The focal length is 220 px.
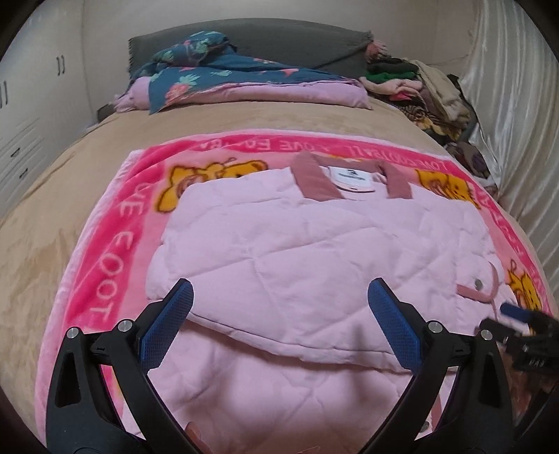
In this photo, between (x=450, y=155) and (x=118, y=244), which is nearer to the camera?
(x=118, y=244)

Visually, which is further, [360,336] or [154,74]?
[154,74]

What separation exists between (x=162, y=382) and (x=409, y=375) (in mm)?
227

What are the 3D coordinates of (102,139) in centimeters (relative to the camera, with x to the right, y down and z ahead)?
(-79.8, -37.4, 67.2)

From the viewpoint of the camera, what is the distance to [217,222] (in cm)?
22.2

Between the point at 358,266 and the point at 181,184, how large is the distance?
340mm

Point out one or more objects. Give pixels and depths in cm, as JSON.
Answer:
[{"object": "pink cartoon blanket", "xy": [115, 251], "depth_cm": 25.0}]

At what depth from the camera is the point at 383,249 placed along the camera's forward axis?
0.635ft

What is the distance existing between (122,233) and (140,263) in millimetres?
75

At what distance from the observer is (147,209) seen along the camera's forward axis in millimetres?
324

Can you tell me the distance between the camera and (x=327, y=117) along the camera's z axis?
79.9cm

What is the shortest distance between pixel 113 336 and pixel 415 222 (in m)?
0.334

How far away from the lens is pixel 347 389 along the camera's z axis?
0.455 feet

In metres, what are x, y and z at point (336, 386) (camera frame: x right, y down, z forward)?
(0.049, 0.142, 0.142)

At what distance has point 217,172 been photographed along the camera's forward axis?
0.409 meters

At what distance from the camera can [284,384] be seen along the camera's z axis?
0.144 meters

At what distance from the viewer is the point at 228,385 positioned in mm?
140

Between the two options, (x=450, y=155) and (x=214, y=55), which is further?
(x=214, y=55)
